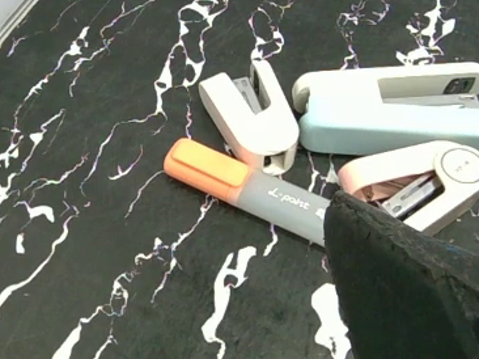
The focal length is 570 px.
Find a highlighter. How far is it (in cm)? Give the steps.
Pixel: (272, 199)
Edge pixels: (240, 209), (258, 171)
Size in pixels = sqrt((258 - 240)^2 + (209 - 171)^2) = 42 px
Physical size ≈ 2.2 cm
Distance from the camera = focal length * physical size / size in pixels = 570 * 2.2 / 42 = 29.9 cm
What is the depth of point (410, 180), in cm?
28.1
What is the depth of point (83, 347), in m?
0.268
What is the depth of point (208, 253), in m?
0.288
